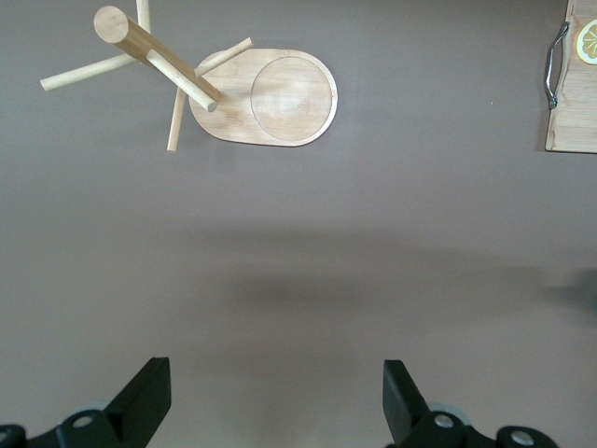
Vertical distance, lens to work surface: 56.4 cm
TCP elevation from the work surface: 41.5 cm
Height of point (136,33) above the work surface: 27.6 cm
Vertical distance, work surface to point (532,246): 0.0 cm
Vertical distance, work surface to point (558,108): 1.6 cm
